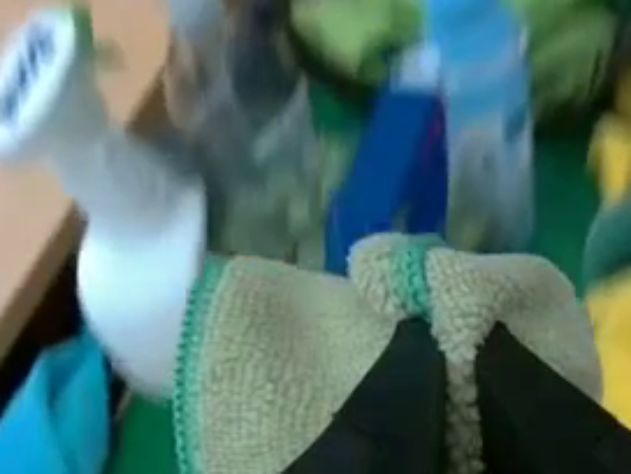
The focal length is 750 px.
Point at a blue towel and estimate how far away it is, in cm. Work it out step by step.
Pixel: (45, 451)
Endpoints: (1, 418), (107, 418)
Size in pixels = 107 − 1 = 106 px
Physical size ≈ 7.0 cm
Depth = focal length × physical size ÷ size in pixels = 750 × 7.0 ÷ 106 = 49.5 cm
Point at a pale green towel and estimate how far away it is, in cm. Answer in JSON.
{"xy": [288, 326], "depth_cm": 12.0}
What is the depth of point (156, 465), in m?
0.48
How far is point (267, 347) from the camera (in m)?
0.12
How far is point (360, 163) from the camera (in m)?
0.23
